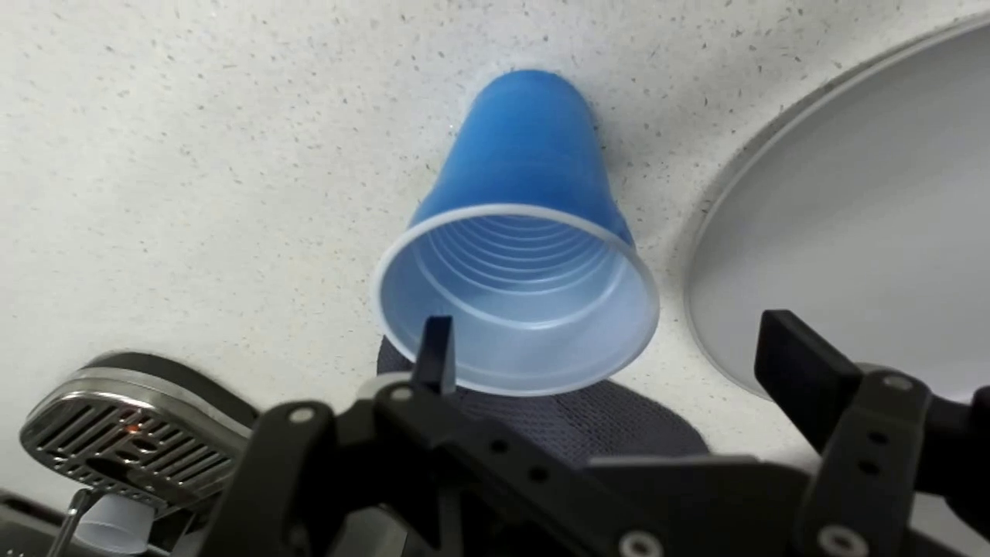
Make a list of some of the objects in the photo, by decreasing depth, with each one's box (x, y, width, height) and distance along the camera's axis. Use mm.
white plastic cup: [74, 494, 81, 61], 553 mm
dark gray cloth: [377, 339, 332, 128], 383 mm
gray round plate: [685, 21, 305, 377], 281 mm
blue plastic cup: [372, 70, 287, 326], 247 mm

